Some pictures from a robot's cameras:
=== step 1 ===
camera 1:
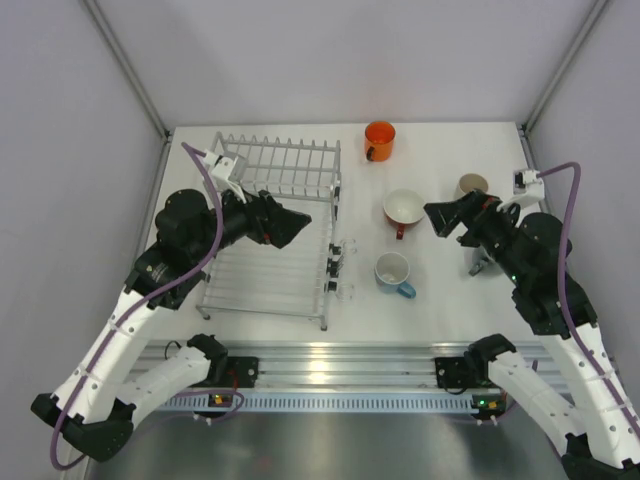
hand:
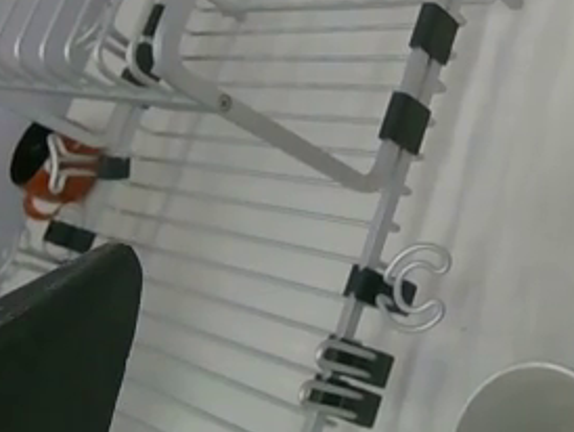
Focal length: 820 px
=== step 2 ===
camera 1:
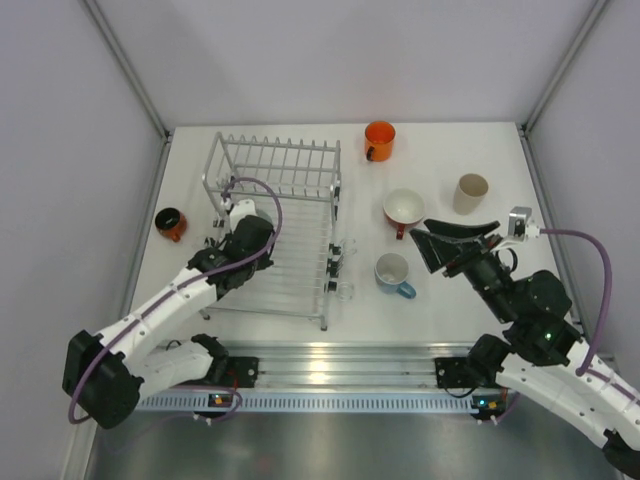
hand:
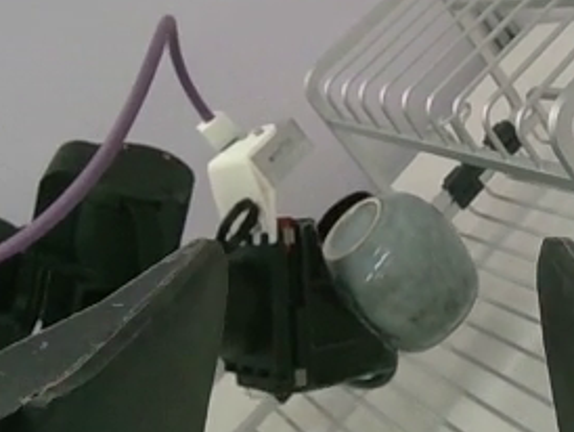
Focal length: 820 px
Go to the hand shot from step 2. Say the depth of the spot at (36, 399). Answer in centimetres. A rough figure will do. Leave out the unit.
8
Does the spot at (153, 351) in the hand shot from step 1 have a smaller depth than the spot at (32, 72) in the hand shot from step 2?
Yes.
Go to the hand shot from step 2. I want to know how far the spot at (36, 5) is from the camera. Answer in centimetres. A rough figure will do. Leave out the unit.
82
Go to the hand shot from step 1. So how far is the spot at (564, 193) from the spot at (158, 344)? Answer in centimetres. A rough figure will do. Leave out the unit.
35
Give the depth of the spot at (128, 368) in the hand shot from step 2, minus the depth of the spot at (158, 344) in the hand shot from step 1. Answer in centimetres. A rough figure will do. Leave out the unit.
-58
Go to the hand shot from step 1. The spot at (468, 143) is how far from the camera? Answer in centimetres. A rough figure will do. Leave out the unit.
53
